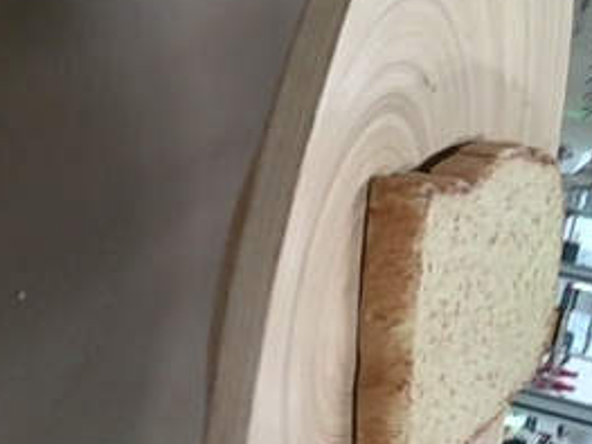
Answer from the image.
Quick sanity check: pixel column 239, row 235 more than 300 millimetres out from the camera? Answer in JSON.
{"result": false}
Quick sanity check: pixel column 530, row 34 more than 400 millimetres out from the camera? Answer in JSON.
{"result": false}
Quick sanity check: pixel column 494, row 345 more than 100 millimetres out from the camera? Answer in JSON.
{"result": true}
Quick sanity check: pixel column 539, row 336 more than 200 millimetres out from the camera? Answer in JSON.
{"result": true}
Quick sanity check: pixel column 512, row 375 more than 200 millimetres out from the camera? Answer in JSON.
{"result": true}
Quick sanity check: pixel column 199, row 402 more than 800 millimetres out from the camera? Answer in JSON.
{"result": false}
